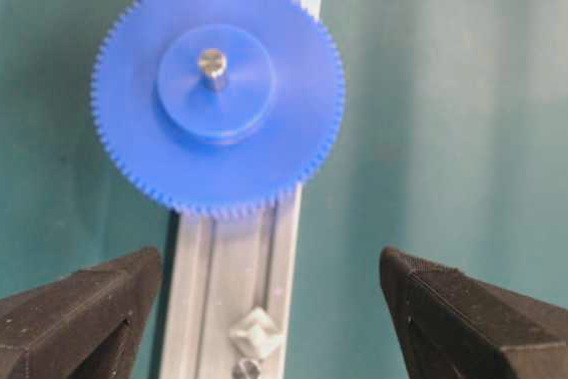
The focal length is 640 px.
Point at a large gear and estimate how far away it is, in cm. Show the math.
Position in the image: (222, 152)
Opposite edges: (93, 108), (344, 108)
Size in pixels = 344 − 93 = 251 px
Physical size ≈ 12.5 cm
Distance = focal length × physical size / size in pixels = 640 × 12.5 / 251 = 31.9 cm
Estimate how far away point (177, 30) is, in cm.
32.4
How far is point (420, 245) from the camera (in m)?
0.356
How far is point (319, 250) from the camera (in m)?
0.355
